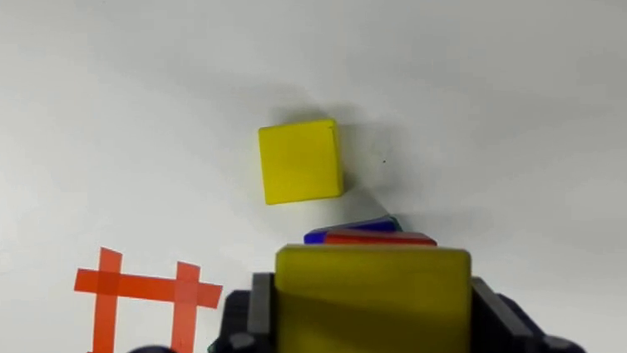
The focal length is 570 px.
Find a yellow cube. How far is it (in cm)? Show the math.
Location: (298, 146)
Edge pixels: (262, 166), (340, 157)
Size in pixels = √((340 − 262)² + (166 − 157)²) = 79 px
Physical size ≈ 4.9 cm
Distance from the camera = focal length × physical size / size in pixels = 570 × 4.9 / 79 = 35.4 cm
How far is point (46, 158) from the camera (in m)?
0.45
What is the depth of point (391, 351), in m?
0.15
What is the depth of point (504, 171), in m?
0.38
